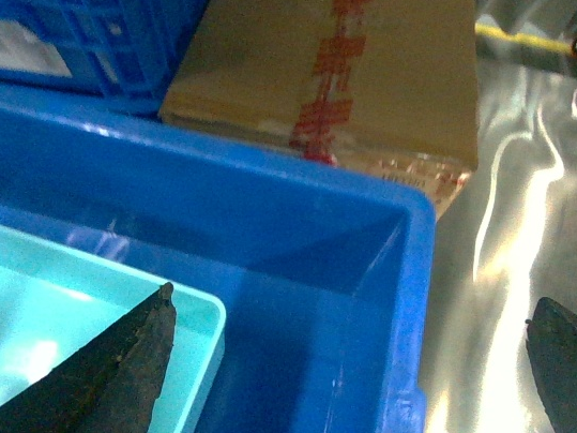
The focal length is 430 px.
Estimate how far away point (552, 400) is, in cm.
9.0
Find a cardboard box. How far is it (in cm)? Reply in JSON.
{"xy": [331, 54], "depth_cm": 55.7}
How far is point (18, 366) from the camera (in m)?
0.348
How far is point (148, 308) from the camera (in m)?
0.090
